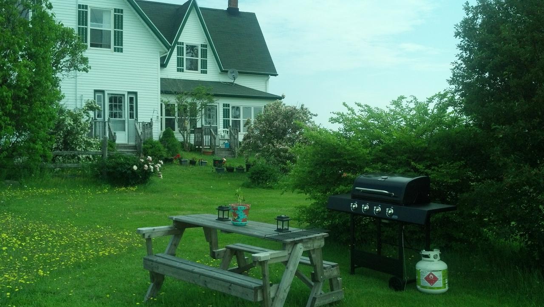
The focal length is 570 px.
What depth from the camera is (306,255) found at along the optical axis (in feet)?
29.5

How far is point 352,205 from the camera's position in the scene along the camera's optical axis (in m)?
7.39

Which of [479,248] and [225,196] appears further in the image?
[225,196]

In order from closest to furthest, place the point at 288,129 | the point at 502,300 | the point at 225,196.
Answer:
the point at 502,300 < the point at 225,196 < the point at 288,129

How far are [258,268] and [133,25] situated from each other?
20889 millimetres

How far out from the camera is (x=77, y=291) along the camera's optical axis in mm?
6875

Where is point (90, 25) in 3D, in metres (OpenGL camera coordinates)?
(-8.25, 5.83, -25.89)

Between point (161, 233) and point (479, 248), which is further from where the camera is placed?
point (479, 248)

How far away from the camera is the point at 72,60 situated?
2188 cm

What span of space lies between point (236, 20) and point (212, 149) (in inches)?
486

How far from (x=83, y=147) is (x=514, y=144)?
1716 cm

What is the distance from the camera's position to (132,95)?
26953 mm

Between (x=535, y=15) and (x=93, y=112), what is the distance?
71.8ft

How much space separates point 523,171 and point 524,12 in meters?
2.02

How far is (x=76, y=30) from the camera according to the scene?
25500 mm

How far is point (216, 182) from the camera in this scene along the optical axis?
68.3ft

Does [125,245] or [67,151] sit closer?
[125,245]

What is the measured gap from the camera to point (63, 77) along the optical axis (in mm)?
24797

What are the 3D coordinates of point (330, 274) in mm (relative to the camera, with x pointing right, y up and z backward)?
(646, -1342, -6289)

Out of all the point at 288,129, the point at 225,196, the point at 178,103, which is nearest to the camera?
the point at 225,196

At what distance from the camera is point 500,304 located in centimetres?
641

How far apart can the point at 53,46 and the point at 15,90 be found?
4470 millimetres

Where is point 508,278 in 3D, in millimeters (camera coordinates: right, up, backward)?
(2991, -1586, -7203)
